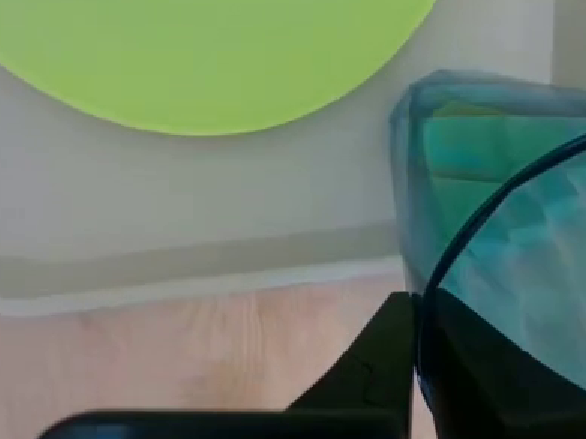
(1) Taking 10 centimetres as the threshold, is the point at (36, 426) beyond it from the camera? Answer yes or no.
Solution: yes
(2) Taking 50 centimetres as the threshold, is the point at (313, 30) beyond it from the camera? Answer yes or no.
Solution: no
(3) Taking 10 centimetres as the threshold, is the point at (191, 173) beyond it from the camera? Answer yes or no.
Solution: yes
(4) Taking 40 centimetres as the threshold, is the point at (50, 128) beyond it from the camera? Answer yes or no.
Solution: no
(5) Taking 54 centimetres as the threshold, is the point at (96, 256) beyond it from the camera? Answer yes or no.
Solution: no
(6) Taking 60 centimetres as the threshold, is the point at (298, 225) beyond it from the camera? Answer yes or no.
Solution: no
